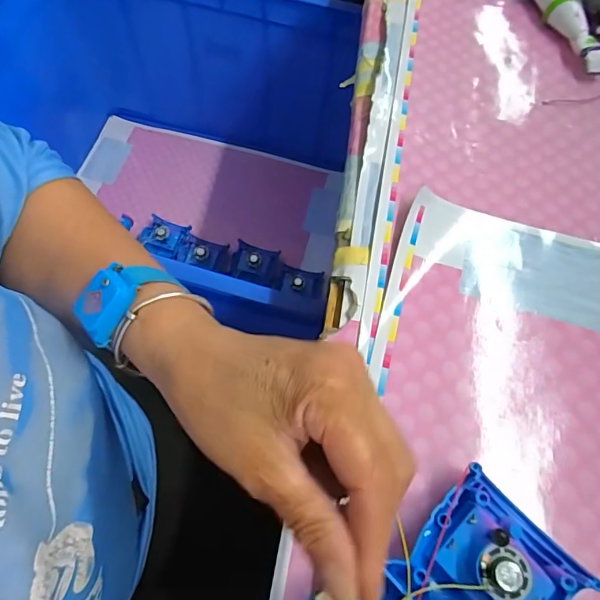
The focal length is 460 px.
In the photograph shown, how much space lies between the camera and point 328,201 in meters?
0.880

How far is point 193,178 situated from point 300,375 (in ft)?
2.659

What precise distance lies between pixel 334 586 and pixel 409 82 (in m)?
0.416

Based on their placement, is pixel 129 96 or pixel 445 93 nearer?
pixel 445 93

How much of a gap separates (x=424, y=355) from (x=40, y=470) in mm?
242

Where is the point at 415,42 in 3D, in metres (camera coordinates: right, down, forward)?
(0.119, -0.267, 0.450)

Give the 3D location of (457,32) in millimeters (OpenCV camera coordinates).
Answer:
(165, -283, 458)

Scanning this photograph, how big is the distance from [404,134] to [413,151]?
0.72 inches

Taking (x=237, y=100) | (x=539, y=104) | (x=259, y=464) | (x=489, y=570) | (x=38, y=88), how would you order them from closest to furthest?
(x=259, y=464), (x=489, y=570), (x=539, y=104), (x=38, y=88), (x=237, y=100)

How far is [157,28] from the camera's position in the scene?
0.746m

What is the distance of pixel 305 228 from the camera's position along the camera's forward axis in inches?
34.93

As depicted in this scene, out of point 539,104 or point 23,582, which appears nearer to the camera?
point 23,582

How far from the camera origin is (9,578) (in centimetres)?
21.2

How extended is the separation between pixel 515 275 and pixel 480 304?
40 millimetres

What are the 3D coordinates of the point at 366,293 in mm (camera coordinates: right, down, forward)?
(51, -7, 349)

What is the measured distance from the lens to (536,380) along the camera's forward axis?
0.329 metres

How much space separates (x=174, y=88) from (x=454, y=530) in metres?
0.871

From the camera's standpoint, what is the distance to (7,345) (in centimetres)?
22.0

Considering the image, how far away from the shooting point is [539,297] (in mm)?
351

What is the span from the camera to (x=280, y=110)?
0.846 meters

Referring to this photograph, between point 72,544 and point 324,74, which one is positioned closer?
point 72,544

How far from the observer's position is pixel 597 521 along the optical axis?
0.979ft

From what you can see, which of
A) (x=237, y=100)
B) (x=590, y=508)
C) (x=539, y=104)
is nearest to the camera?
(x=590, y=508)
